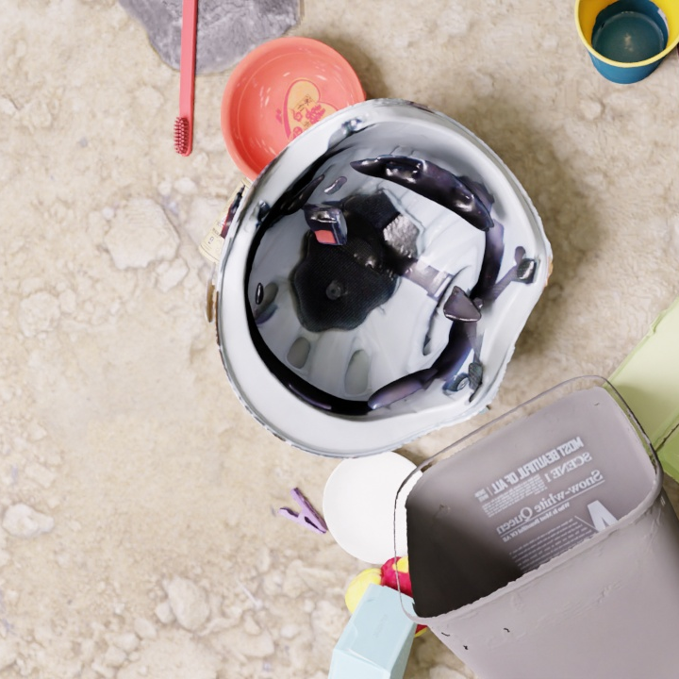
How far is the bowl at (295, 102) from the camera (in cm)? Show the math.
Edges: (226, 145), (346, 59)
Physical size ≈ 12.8 cm
Size in the image = √((346 - 226)² + (145 - 59)²) = 148 px
Focal length ≈ 870 px
Distance = focal length · physical size / size in the image = 870 · 12.8 / 148 = 75.2 cm
